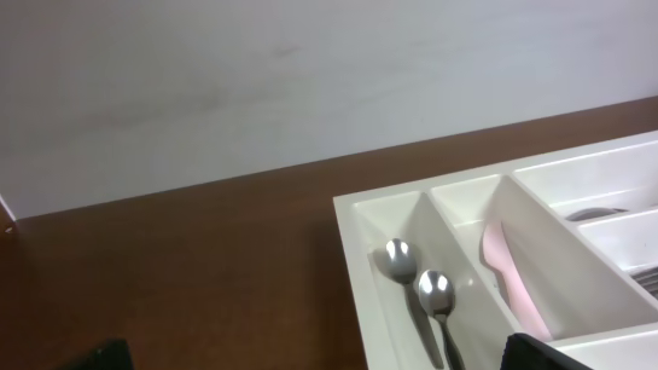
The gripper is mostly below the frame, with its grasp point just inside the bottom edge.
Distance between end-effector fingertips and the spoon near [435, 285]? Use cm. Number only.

23.6

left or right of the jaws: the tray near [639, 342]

right

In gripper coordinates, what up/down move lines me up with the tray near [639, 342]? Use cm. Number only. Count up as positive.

-8.7

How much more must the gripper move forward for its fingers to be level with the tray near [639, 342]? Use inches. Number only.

3.7

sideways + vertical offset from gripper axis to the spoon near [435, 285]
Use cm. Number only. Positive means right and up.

(9.2, -11.3)

